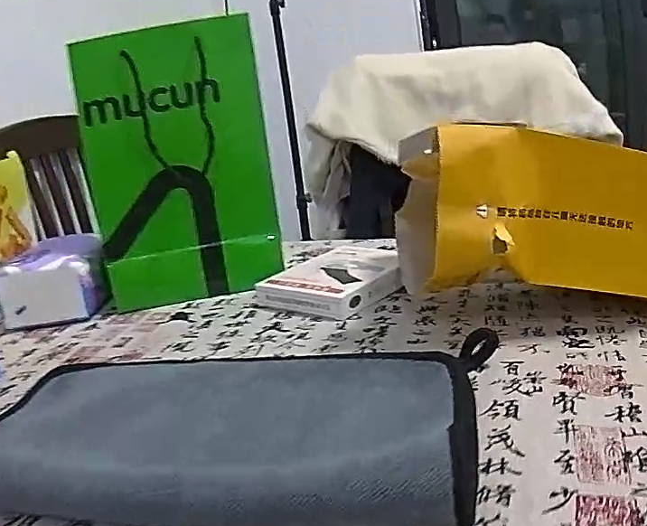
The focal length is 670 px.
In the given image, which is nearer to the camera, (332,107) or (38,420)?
(38,420)

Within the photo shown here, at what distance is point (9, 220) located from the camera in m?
0.758

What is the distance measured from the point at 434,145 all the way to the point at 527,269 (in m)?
0.105

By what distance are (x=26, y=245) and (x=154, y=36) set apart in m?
0.353

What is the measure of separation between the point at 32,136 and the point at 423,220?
921 millimetres

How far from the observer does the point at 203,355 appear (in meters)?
0.502

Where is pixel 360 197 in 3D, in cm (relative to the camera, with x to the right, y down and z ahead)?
(8.2, -14.8, 150.6)

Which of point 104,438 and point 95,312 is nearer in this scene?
point 104,438

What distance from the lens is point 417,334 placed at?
0.502 metres

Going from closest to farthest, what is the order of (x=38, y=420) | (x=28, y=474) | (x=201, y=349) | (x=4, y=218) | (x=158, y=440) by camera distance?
(x=28, y=474)
(x=158, y=440)
(x=38, y=420)
(x=201, y=349)
(x=4, y=218)

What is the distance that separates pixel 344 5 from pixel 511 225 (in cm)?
160.3

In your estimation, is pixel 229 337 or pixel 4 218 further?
pixel 4 218

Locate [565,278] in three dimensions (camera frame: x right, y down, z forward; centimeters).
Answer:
(17.2, 0.5, 46.0)

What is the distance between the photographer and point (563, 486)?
0.298 meters

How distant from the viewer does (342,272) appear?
1.962ft

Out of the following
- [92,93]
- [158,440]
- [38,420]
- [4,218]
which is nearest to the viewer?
[158,440]

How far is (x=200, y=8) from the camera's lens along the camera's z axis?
185.5cm

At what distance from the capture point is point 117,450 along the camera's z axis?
0.336 m

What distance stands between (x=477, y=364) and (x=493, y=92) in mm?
1068

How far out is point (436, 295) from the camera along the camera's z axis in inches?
22.96

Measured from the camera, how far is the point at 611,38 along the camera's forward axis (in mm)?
1873

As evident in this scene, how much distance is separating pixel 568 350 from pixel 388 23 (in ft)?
5.375

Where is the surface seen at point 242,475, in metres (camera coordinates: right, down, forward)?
(-0.036, 0.095, 0.288)
